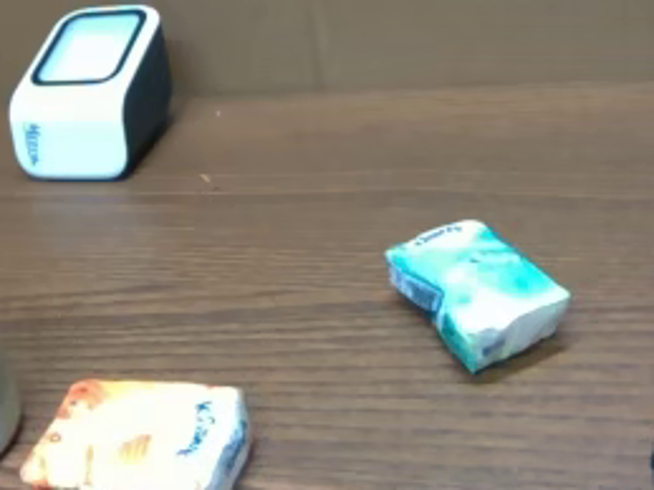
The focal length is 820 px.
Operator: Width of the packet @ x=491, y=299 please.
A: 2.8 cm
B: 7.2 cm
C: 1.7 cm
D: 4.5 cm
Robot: B: 7.2 cm
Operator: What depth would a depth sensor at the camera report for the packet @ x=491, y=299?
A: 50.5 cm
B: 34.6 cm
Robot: B: 34.6 cm
